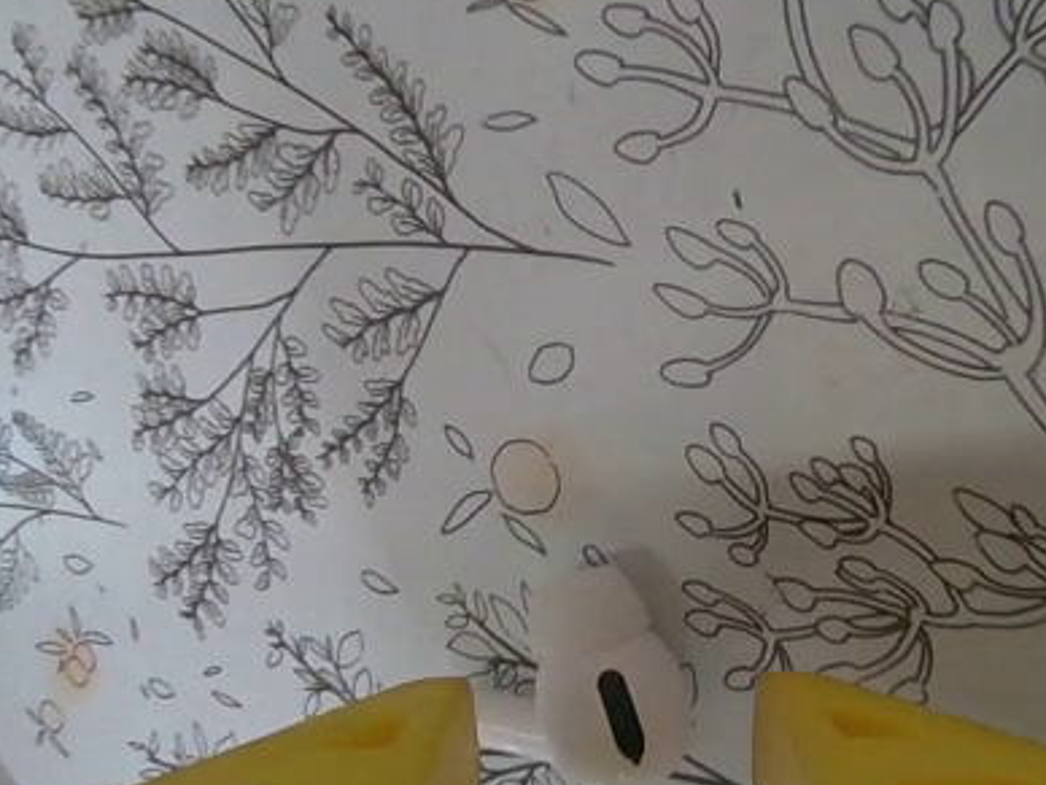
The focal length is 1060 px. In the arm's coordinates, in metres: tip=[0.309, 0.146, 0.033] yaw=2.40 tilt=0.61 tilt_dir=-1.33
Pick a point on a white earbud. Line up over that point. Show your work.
White earbud: at (610, 689)
Going straight down, the gripper lands at: (708, 646)
Gap right in the image ≈ -0.007 m
Gap up in the image ≈ -0.004 m
Image right, in the arm's axes = (cos(yaw), sin(yaw)) = (cos(2.40), sin(2.40)) = (-0.737, 0.675)
Image up, in the arm's axes = (-sin(yaw), cos(yaw)) = (-0.675, -0.737)
Move = gap right * image right + gap up * image up = -0.007 * (-0.737, 0.675) + (-0.004) * (-0.675, -0.737) = (0.008, -0.002) m
Target = tip + move = (0.309, 0.146) + (0.008, -0.002) = (0.317, 0.144) m
Length of the move = sqrt(0.008^2 + (-0.002)^2) = 0.008 m
Lined up already (within 0.02 m)? 0.008 < 0.02, so yes
